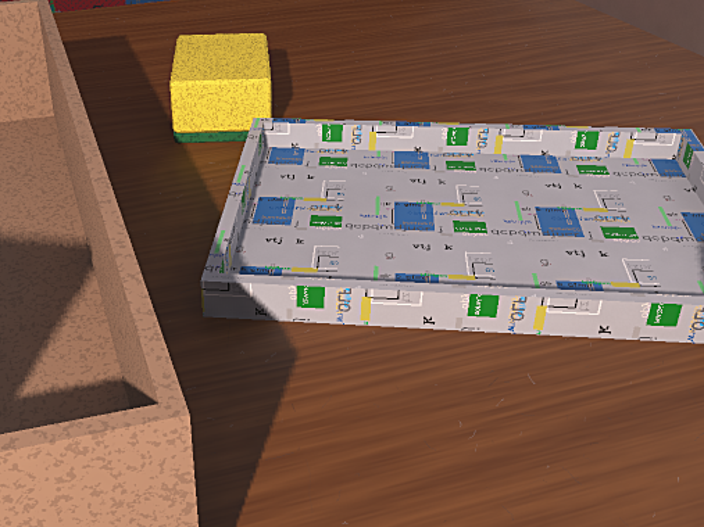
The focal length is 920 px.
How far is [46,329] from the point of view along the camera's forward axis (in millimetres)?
371

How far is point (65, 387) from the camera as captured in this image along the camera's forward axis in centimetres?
33.9

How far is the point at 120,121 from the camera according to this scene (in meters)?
0.570

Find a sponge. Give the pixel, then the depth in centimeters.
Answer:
[220,86], 52.7 centimeters

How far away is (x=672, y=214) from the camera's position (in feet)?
1.561

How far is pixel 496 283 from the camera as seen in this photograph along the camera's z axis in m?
0.414

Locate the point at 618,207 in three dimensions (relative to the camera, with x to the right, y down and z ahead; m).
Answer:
(0.133, -0.028, 0.481)

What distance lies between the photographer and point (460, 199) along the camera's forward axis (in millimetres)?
484

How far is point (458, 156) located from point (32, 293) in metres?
0.253

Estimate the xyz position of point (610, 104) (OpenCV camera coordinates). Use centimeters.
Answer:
(16.3, -10.1, 60.9)

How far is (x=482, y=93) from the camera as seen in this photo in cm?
62.2

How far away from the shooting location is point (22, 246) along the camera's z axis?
42.9 cm

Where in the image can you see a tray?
(495,233)

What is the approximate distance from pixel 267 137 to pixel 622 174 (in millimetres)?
196
